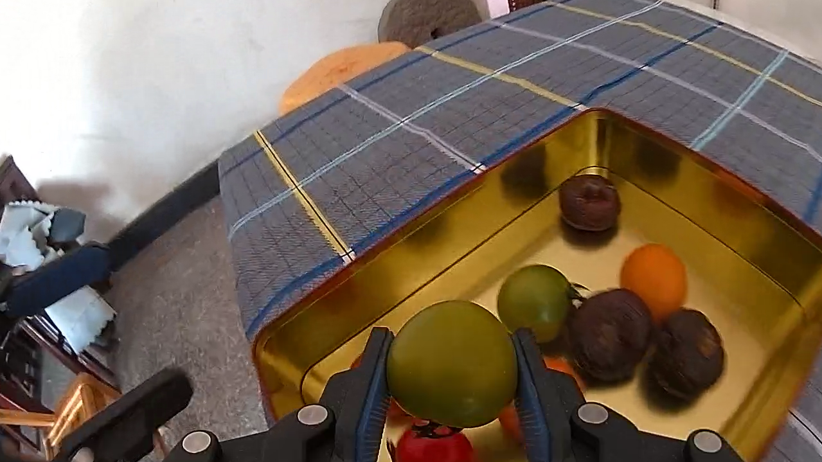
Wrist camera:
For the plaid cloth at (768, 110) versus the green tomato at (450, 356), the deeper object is the plaid cloth.
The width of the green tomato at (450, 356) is 3 cm.
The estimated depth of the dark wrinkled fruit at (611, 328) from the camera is 15 cm.
